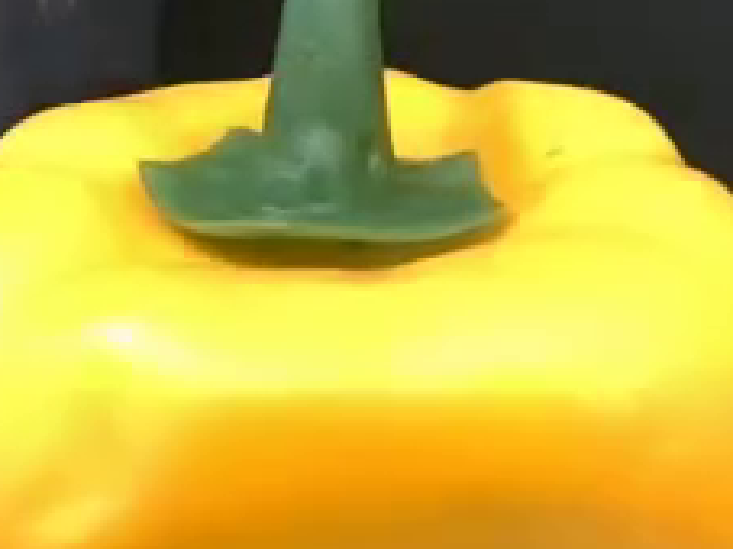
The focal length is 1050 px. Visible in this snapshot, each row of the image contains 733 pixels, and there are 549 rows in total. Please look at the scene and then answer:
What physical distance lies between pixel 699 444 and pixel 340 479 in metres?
0.021

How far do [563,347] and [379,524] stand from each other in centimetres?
1.5

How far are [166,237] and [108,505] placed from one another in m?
0.022

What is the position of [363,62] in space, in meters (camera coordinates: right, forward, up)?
(0.000, 0.081, 0.016)

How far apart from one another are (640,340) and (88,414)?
0.108 feet

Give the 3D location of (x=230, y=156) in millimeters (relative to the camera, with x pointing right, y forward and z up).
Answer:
(-10, 79, 9)

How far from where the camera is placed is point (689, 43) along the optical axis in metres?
0.170

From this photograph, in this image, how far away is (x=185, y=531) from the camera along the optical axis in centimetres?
5.7

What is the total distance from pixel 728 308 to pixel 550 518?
1.9 cm

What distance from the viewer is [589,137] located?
8.6 cm

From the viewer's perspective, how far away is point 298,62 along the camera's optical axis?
81mm

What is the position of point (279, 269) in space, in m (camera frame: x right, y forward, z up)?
(-0.006, 0.071, 0.000)

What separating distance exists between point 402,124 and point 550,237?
2.1cm

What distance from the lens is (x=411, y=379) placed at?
61mm

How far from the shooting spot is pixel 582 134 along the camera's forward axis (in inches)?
3.41

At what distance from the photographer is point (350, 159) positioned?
77 mm

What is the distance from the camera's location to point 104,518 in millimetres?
58

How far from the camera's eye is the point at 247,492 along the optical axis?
5.8 centimetres
